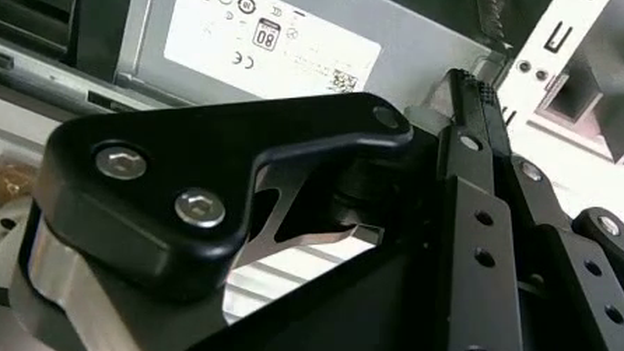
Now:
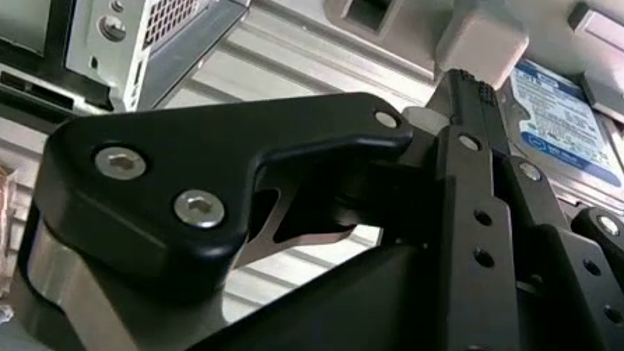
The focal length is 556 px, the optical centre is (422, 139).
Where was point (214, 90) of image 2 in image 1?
hidden
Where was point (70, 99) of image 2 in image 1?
hidden
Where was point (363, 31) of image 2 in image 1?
[560, 118]
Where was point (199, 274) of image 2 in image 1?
on the gripper
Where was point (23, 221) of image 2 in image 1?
hidden
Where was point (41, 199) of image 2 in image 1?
on the gripper
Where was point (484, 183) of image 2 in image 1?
on the gripper
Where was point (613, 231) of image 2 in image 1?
on the gripper
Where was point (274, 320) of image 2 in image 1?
on the gripper
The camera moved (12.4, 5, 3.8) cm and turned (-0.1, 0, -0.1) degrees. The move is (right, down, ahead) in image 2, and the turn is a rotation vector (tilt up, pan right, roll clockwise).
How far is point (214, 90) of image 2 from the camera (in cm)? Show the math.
Same point in image 1: hidden, so can't triangulate
Estimated depth ≈ 39.4 cm
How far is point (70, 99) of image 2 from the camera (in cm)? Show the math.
Same point in image 1: hidden, so can't triangulate
Estimated depth ≈ 20.9 cm
